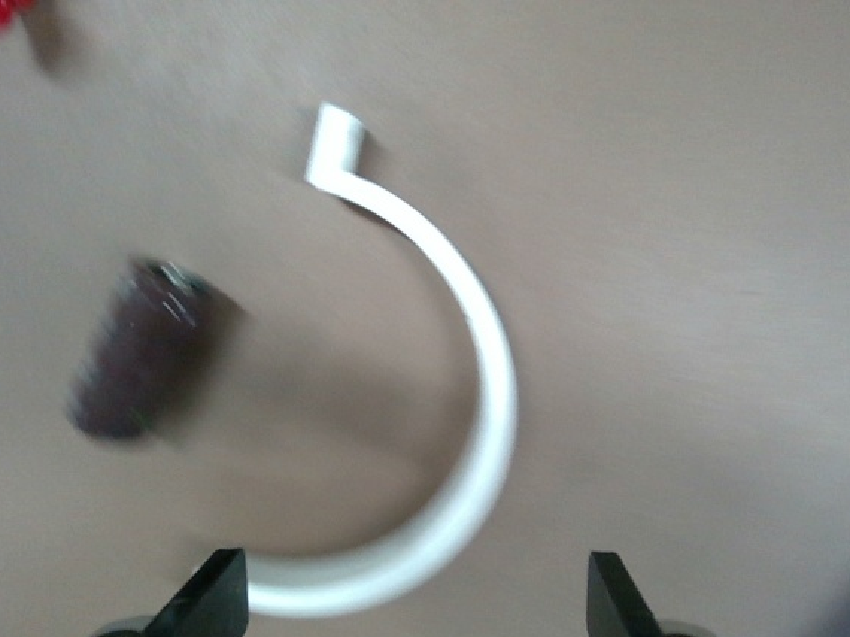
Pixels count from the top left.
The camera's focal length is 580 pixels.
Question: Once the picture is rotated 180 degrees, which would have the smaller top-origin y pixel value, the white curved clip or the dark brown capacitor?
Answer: The white curved clip

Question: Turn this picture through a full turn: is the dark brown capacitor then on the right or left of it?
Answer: Left

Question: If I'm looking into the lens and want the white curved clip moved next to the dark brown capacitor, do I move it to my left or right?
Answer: Right

